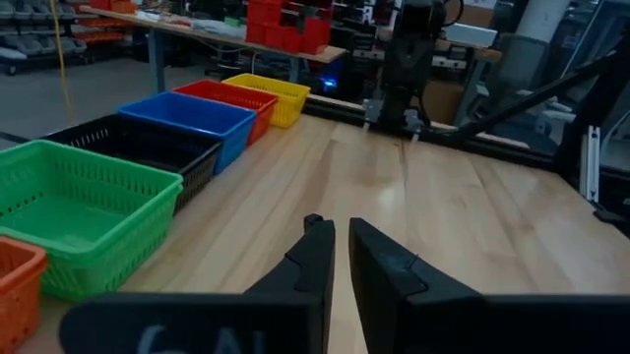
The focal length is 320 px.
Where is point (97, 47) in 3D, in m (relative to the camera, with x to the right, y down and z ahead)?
(-2.586, -1.572, 3.723)

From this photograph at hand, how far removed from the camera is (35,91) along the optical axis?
9.420 feet

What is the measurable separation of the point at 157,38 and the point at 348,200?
3000mm

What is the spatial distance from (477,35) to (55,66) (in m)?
4.192

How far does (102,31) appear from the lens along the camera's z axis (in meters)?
3.750

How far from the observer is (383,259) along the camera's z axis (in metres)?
0.075

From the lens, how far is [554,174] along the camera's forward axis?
678 millimetres

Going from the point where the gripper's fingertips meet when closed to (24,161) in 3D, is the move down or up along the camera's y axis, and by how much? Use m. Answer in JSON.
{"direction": "up", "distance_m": 0.037}

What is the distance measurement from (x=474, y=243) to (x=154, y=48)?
3.138m

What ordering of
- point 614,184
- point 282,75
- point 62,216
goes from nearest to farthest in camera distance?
point 62,216
point 614,184
point 282,75

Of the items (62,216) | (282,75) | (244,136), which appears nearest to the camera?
(62,216)

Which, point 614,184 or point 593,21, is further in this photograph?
point 593,21

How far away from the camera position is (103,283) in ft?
0.787

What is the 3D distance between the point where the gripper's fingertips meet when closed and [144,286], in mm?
222

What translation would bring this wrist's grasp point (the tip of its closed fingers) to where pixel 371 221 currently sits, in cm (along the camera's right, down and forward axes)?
(5.8, 3.2, 28.9)

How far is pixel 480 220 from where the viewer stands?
0.448 metres

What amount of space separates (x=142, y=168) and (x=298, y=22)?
2044 mm

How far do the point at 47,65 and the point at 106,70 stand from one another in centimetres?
55.8

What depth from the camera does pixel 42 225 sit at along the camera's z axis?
0.298 m

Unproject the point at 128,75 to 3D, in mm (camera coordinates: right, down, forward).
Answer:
(-2140, -1199, 3588)

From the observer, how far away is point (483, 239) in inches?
16.05

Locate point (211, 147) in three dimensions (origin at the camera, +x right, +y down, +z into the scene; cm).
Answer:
(-12.6, -3.9, 38.0)

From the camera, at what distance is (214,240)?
314mm

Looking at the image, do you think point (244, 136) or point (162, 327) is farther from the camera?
point (244, 136)

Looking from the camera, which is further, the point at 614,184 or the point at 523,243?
the point at 614,184

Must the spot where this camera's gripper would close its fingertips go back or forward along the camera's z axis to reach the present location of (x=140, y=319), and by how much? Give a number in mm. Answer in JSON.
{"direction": "back", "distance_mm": 76}

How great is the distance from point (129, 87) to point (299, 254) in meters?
3.848
